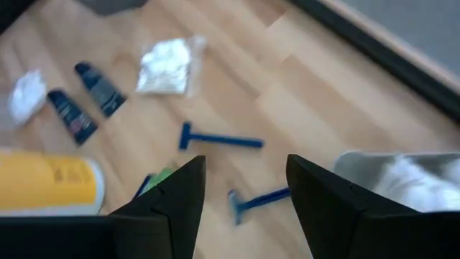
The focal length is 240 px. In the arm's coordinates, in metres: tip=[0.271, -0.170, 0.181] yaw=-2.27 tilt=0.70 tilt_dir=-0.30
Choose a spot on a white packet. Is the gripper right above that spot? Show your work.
White packet: pixel (417, 180)
Where the gripper would land: (285, 184)
Offset right in the image ≈ 0.115 m
Offset up in the image ≈ -0.001 m
Image right, in the arm's axes = (cos(yaw), sin(yaw)) = (cos(-2.27), sin(-2.27)) = (-0.644, -0.765)
Image up, in the arm's axes = (-sin(yaw), cos(yaw)) = (0.765, -0.644)
Move = offset right × image right + offset up × image up = 0.115 × (-0.644, -0.765) + (-0.001) × (0.765, -0.644) = (-0.075, -0.087) m
New position = tip + move = (0.271, -0.170) + (-0.075, -0.087) = (0.196, -0.257) m
Distance to move = √((-0.075)² + (-0.087)²) = 0.115 m
Lined up (within 0.02 m)? 0.115 ≥ 0.02, so no
